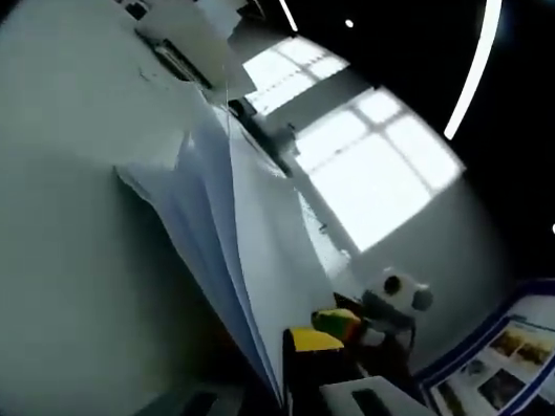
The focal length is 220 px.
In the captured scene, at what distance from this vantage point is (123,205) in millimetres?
128

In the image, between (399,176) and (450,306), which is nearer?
(450,306)

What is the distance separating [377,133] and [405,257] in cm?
155.0

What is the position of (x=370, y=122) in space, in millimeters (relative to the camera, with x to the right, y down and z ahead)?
(1219, -1152, 2586)

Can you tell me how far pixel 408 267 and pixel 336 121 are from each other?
6.705 ft

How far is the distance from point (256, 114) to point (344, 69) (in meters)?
1.772

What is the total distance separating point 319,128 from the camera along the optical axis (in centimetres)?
282.1

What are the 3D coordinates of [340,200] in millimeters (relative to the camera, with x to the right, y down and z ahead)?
(716, -89, 2458)

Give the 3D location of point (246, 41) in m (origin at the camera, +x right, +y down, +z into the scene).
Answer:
(-0.768, -4.121, 4.269)

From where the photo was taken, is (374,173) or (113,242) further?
(374,173)

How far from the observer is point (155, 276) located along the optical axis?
12.0cm

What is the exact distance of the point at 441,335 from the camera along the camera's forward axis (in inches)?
60.22

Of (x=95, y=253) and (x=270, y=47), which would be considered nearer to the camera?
(x=95, y=253)

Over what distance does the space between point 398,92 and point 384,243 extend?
86.07 inches

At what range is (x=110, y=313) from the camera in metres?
0.076

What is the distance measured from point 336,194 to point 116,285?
8.317ft

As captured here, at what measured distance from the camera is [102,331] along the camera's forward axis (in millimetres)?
65

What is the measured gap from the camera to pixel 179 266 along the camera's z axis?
0.146 meters

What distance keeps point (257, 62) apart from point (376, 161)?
3.148 metres

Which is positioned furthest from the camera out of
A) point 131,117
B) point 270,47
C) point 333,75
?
point 270,47

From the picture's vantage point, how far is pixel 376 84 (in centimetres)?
270.1

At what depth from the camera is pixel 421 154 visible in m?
2.231

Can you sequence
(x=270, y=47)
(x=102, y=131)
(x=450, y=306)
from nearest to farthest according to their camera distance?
(x=102, y=131)
(x=450, y=306)
(x=270, y=47)
